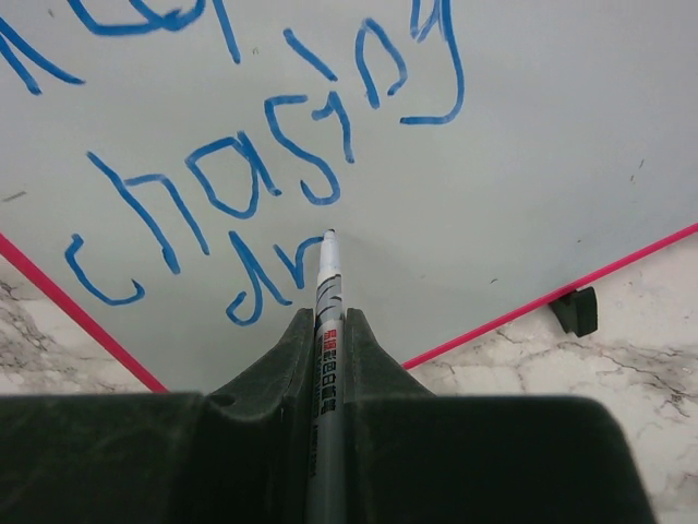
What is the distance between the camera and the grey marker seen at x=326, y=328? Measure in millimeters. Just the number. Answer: 128
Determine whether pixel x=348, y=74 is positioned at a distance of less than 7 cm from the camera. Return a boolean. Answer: False
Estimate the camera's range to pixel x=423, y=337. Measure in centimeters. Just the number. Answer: 25.2
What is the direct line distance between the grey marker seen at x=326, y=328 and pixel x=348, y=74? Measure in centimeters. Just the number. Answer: 10.2
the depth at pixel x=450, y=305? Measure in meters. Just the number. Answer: 0.243
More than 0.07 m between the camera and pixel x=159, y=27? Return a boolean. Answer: True
